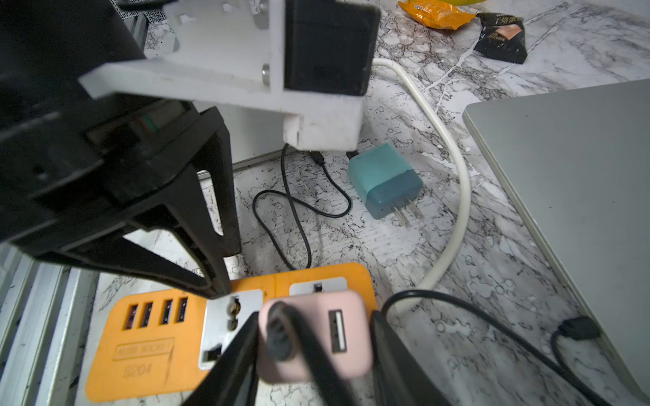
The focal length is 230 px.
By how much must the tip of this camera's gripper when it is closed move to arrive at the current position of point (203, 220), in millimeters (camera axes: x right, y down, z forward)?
(-52, -41, 7)

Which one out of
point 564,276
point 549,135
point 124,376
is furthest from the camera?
point 549,135

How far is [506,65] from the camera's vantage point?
270 mm

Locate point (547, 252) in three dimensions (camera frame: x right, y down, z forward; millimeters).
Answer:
(155, 35, 152)

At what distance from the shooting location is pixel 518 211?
172 millimetres

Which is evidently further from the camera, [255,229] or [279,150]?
[279,150]

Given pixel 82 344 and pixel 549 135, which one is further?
pixel 549 135

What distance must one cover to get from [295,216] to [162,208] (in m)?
0.112

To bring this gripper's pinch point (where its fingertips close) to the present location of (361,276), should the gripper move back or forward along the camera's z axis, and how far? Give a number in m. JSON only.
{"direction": "forward", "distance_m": 0.033}

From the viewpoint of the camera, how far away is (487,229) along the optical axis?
173 millimetres

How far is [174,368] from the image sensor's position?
12.0 centimetres

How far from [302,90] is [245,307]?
0.112 metres

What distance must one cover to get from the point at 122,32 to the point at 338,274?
141 millimetres

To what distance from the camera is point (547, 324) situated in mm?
138

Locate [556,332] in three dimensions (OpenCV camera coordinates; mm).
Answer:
(141, 74, 134)

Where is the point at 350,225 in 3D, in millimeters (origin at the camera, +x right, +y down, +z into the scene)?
(28, 21, 188)

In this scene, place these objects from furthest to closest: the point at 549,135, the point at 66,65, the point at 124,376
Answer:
the point at 549,135
the point at 124,376
the point at 66,65

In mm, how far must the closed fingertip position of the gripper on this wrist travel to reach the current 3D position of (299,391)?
69

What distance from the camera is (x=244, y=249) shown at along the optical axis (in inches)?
7.22

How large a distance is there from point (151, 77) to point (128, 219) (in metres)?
0.046

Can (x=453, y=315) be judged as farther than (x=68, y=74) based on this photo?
Yes

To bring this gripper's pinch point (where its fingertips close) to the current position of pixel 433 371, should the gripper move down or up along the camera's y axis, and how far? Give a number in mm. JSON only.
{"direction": "down", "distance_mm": 44}

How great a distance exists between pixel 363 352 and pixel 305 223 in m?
0.119

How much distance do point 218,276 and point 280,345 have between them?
0.059m

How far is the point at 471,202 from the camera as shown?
0.185 metres

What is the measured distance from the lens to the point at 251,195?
0.692 ft

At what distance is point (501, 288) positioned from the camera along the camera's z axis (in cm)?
15.2
